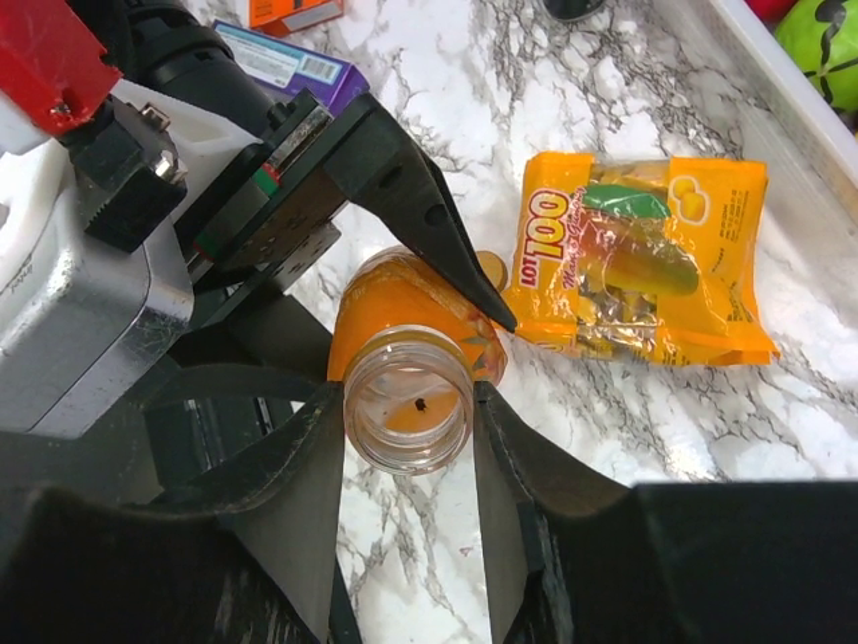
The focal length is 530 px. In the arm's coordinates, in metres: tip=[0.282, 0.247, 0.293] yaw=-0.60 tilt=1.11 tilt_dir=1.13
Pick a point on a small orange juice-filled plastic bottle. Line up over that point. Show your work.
Small orange juice-filled plastic bottle: pixel (412, 348)
Going straight down, the gripper lands at: (411, 394)
Gap right in the image ≈ 0.001 m
Gap up in the image ≈ 0.013 m
Image right, in the arm's axes = (cos(yaw), sin(yaw)) = (cos(-0.60), sin(-0.60)) = (0.825, -0.565)
Image up, in the arm's axes = (-sin(yaw), cos(yaw)) = (0.565, 0.825)
Move = gap right · image right + gap up · image up = 0.001 · (0.825, -0.565) + 0.013 · (0.565, 0.825) = (0.008, 0.010) m
New position = tip + move = (0.282, 0.247) + (0.008, 0.010) = (0.290, 0.257) m
Length of the move = √(0.008² + 0.010²) = 0.013 m
Already lined up (within 0.02 m)? 0.013 < 0.02, so yes
